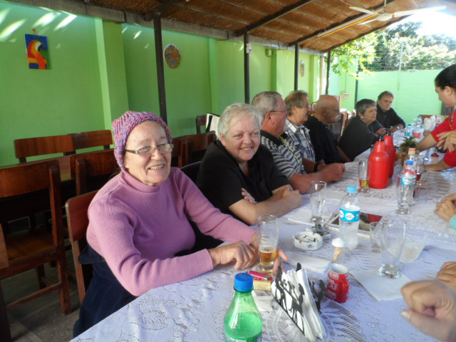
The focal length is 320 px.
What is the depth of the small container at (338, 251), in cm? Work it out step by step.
Edge pixels: (335, 237), (335, 262)
Physical span ≈ 7.2 cm
Span in the image = 262 - 237 = 25 px
Distance = focal length · physical span / span in the image = 320 · 7.2 / 25 = 92.2 cm
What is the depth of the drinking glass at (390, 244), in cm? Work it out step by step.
Edge pixels: (393, 216), (391, 278)
Physical span ≈ 16.6 cm
Span in the image = √((393 - 391)² + (278 - 216)²) = 62 px
Distance = focal length · physical span / span in the image = 320 · 16.6 / 62 = 85.7 cm
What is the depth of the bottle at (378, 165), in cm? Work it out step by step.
Edge pixels: (378, 141), (378, 189)
Physical span ≈ 25.5 cm
Span in the image = 189 - 141 = 48 px
Distance = focal length · physical span / span in the image = 320 · 25.5 / 48 = 170.0 cm
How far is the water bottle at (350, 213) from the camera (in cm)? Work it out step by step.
Edge pixels: (350, 185), (348, 249)
Physical span ≈ 20.2 cm
Span in the image = √((350 - 348)² + (249 - 185)²) = 64 px
Distance = focal length · physical span / span in the image = 320 · 20.2 / 64 = 101.0 cm
